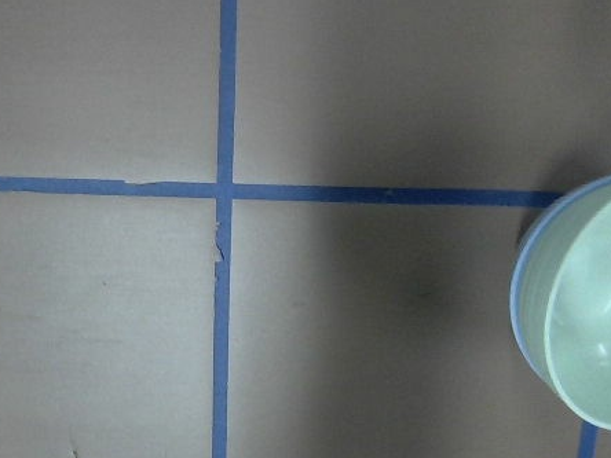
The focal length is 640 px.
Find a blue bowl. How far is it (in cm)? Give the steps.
Position in the image: (523, 312)
Edges: (596, 180), (596, 425)
Apparent span = 425 − 180 = 245 px
Actual span ≈ 12.4 cm
Depth = focal length × actual span ÷ apparent span = 640 × 12.4 ÷ 245 = 32.4 cm
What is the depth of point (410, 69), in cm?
37.4
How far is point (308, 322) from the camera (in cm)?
41.4
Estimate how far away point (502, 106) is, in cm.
37.3
